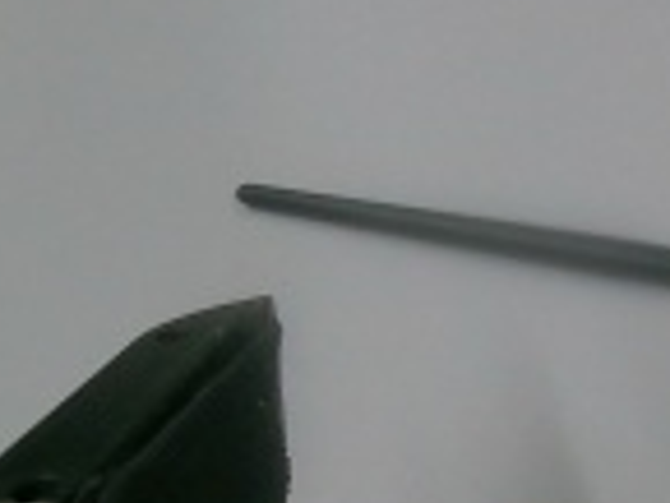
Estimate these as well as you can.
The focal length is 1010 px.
From the look of it, the spot at pixel (x=589, y=256) is 0.212m from the camera.
From the look of it, the spot at pixel (x=71, y=108) is 0.279m from the camera.
From the look of it, the spot at pixel (x=367, y=440) is 0.200m from the camera.
From the look of it, the spot at pixel (x=159, y=449) is 0.072m from the camera.
From the look of it, the spot at pixel (x=408, y=297) is 0.219m from the camera.
From the look of it, the spot at pixel (x=404, y=380) is 0.206m from the camera.
The estimated depth of the spot at pixel (x=247, y=186) from the camera is 0.245m.
